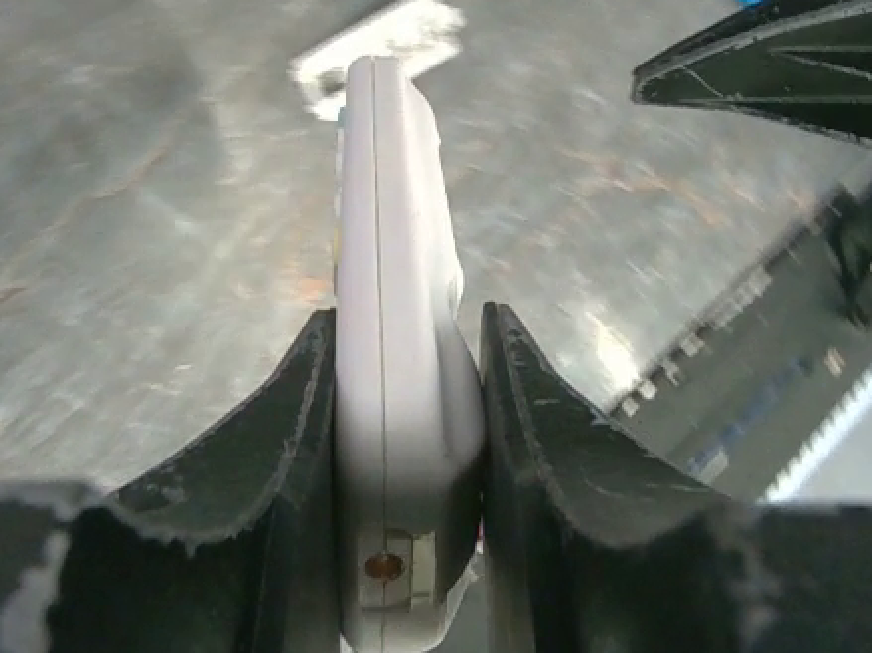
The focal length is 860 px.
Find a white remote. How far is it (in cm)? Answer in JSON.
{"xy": [410, 395], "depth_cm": 10.6}
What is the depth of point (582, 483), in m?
0.075
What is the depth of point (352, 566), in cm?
10.5
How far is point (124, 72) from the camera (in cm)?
25.7
